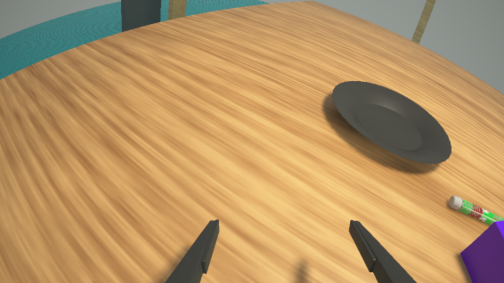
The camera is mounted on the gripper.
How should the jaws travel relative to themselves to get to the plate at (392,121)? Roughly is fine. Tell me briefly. Roughly 131 mm right, 29 mm up and 172 mm forward.
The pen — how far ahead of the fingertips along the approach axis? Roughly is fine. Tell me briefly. 63 mm in the pointing direction.
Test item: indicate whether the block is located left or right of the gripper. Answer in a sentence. Pretty sure it's right.
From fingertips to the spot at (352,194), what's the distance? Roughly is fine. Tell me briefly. Close to 89 mm.
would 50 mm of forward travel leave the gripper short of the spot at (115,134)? yep
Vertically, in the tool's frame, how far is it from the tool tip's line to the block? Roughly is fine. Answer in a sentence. Moving 36 mm down aligns it.
